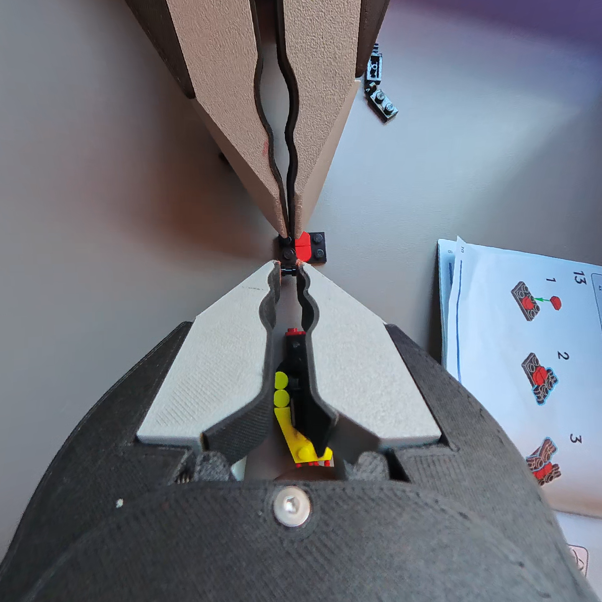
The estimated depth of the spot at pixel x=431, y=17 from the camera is 181 mm.
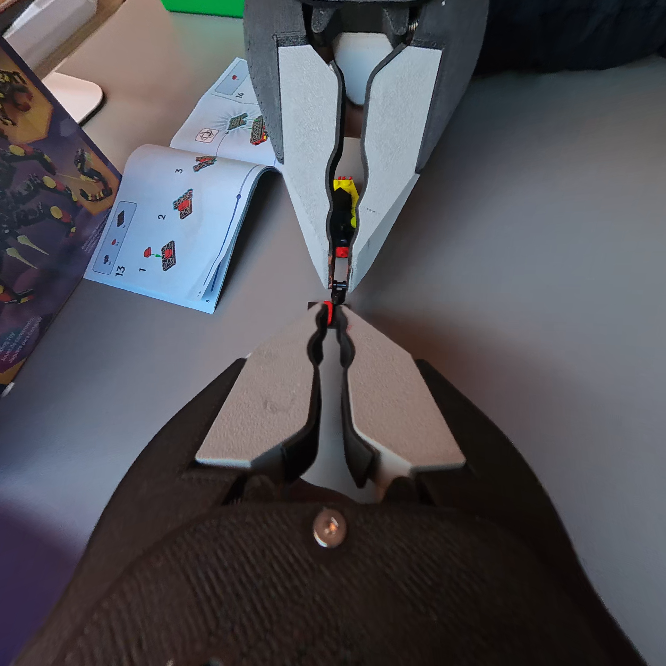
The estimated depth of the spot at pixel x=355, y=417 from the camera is 75 mm.
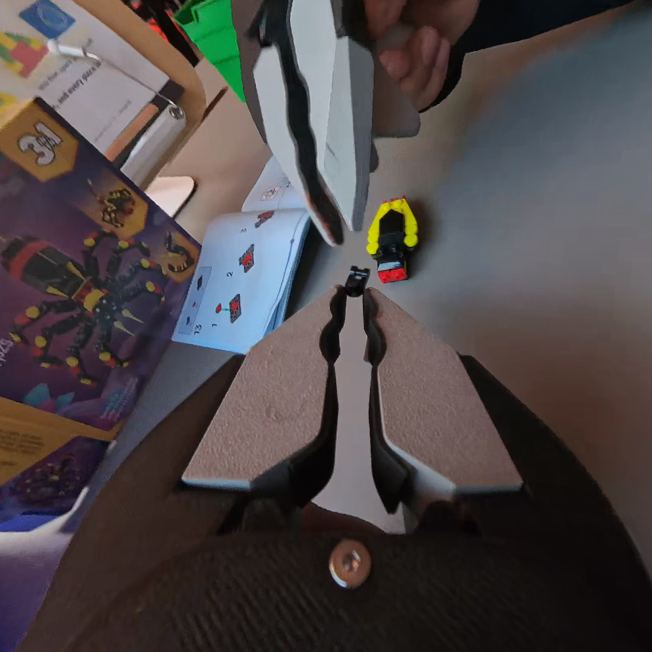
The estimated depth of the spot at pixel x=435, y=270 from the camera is 198 mm.
